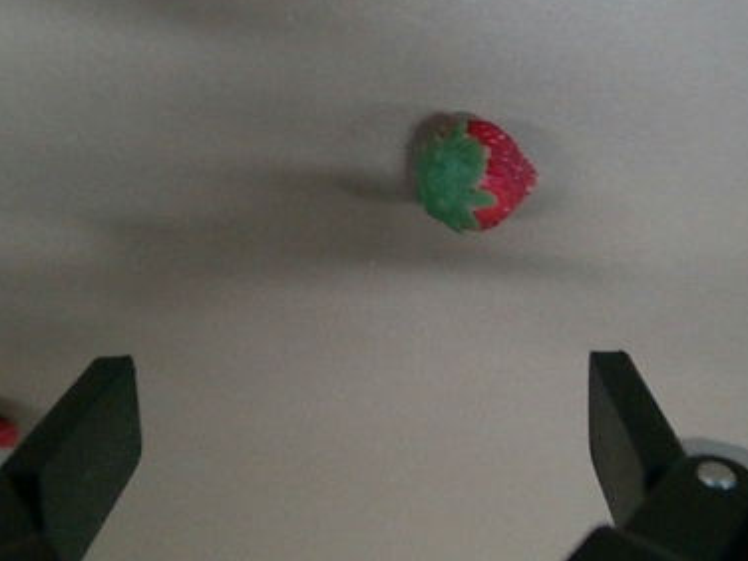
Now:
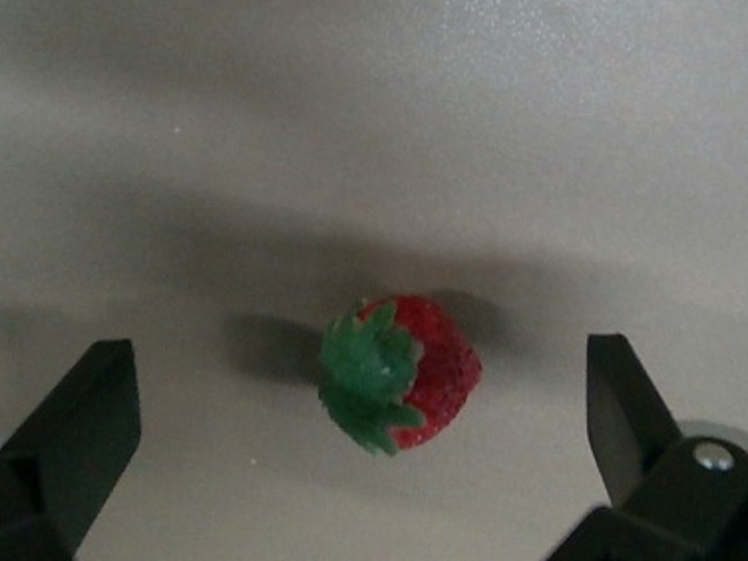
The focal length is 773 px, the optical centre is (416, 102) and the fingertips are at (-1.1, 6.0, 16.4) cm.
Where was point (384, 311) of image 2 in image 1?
[459, 129]
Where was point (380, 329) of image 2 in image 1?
[457, 141]
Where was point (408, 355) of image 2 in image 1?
[479, 157]
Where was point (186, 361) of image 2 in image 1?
[288, 192]
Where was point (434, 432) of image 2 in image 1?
[506, 213]
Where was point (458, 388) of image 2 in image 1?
[518, 185]
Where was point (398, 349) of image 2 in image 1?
[472, 154]
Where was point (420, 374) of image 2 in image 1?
[490, 167]
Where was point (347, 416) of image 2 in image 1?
[434, 204]
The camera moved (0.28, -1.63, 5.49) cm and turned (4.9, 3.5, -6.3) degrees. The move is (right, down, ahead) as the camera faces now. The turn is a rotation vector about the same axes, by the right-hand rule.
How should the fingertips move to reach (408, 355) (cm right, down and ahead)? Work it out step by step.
Match in image 1: (479, 157)
Lens distortion: small
With the camera's turn undone = (479, 157) rotated by (-4.9, -3.5, 6.3) degrees = (422, 228)
Parallax in y = 228 - 355 = -127 px
Pixels from centre = 228 - 102 = 126 px
Depth = (focal length * move down - pixels from centre * move ahead) / parallax = (773 * (-1.63) - 126 * 5.49) / (-127) = (-1259.99 - 691.74) / (-127) = -1951.73 / (-127) = 15.4 cm
Right of the camera = (x - centre x) * depth / focal length = (408 - 416) * 15.4 / 773 = -0.2 cm
Down from the camera = (y - centre y) * depth / focal length = (355 - 102) * 15.4 / 773 = 5.0 cm
Offset = (right, down, depth) - fingertips = (-0.2, 5.0, 15.4) - (-1.1, 6.0, 16.4) = (0.9, -1.0, -1.0) cm
Between the fingers? yes
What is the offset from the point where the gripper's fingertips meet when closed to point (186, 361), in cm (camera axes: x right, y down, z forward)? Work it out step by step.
Match in image 1: (288, 192)
Lens distortion: small
With the camera's turn undone = (288, 192) rotated by (-4.9, -3.5, 6.3) degrees = (224, 244)
Parallax in y = 244 - 361 = -117 px
Pixels from centre = 244 - 102 = 142 px
Depth = (focal length * move down - pixels from centre * move ahead) / parallax = (773 * (-1.63) - 142 * 5.49) / (-117) = (-1259.99 - 779.58) / (-117) = -2039.57 / (-117) = 17.4 cm
Right of the camera = (x - centre x) * depth / focal length = (186 - 416) * 17.4 / 773 = -5.2 cm
Down from the camera = (y - centre y) * depth / focal length = (361 - 102) * 17.4 / 773 = 5.8 cm
Offset = (right, down, depth) - fingertips = (-5.2, 5.8, 17.4) - (-1.1, 6.0, 16.4) = (-4.1, -0.2, 1.0) cm
Between the fingers? maybe
